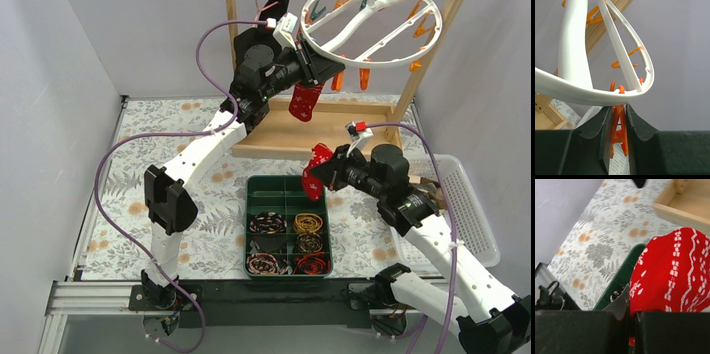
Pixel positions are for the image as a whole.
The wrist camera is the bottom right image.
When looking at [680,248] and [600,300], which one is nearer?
[680,248]

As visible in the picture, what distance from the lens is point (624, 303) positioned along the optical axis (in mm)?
91

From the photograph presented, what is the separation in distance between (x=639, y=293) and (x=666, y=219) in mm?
428

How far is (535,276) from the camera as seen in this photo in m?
0.785

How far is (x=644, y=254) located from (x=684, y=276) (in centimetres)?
3.3

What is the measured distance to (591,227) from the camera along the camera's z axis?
0.665 m

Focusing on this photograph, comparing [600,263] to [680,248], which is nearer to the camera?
[680,248]

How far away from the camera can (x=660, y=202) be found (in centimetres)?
44.1

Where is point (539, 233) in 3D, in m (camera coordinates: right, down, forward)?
(-0.404, -0.160, 0.727)

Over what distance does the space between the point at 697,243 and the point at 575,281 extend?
1.823ft

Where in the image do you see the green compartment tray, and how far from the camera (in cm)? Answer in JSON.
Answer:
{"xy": [621, 279], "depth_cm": 39.8}

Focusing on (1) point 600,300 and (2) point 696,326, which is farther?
(1) point 600,300

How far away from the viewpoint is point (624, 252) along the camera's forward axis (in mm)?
509

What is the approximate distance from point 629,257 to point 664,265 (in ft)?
0.953

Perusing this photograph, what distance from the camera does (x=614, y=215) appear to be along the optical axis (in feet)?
1.998

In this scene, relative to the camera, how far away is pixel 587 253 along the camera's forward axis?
0.615 m

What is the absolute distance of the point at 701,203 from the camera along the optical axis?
40.7cm

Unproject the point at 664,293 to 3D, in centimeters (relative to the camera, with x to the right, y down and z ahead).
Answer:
(2.6, 1.7, 8.7)
